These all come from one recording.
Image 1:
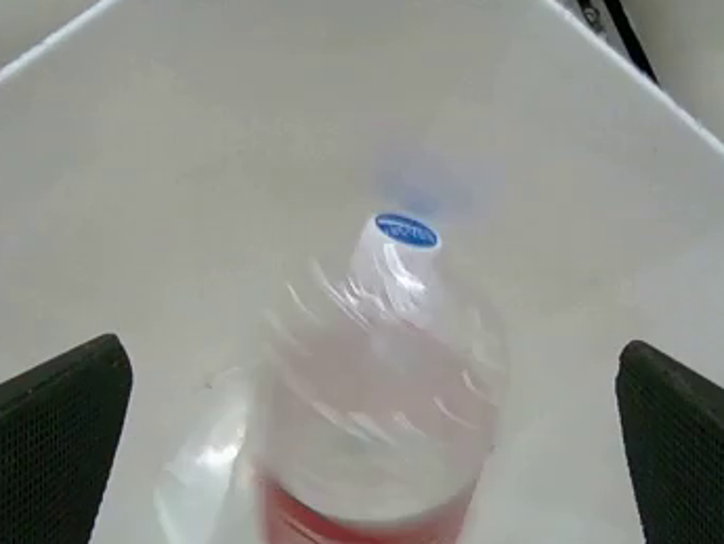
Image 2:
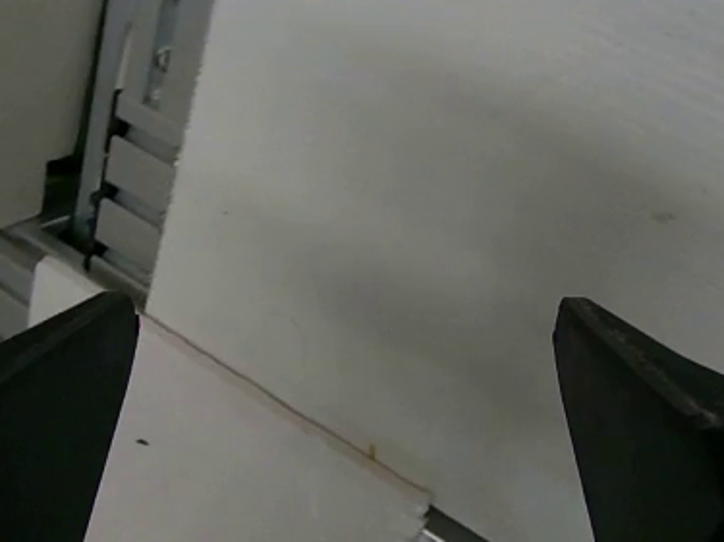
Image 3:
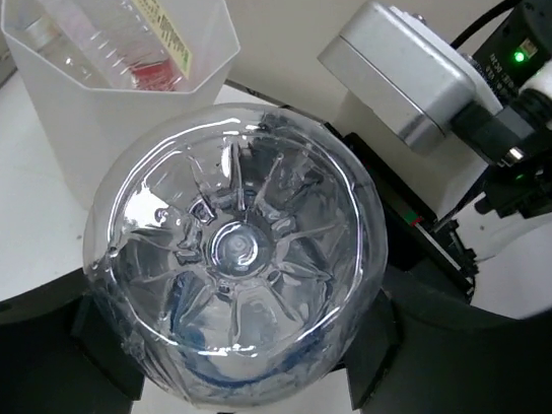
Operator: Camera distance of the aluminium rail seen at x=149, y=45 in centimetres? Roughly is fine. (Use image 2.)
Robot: 29 cm
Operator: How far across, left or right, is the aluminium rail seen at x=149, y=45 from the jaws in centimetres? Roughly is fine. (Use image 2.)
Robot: left: 8 cm
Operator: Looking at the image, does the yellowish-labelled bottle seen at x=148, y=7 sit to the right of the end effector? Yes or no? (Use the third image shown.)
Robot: no
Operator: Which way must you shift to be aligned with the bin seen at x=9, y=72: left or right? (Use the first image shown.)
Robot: left
